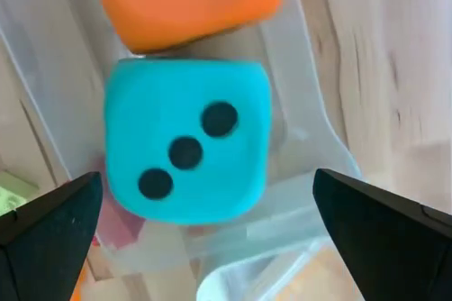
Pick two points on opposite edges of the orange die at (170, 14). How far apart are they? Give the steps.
Real size ~ 7.0 cm
Endpoints: (107, 14), (272, 14)
Apparent size = 272 - 107 = 165 px
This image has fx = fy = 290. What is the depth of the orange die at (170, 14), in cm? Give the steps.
Depth = focal length * real size / apparent size = 290 * 7.0 / 165 = 12.3 cm
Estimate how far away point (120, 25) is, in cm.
12.6
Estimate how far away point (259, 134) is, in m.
0.132
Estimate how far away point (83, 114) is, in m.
0.219
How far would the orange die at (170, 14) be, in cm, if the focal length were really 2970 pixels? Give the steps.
Depth = focal length * real size / apparent size = 2970 * 7.0 / 165 = 126.0 cm
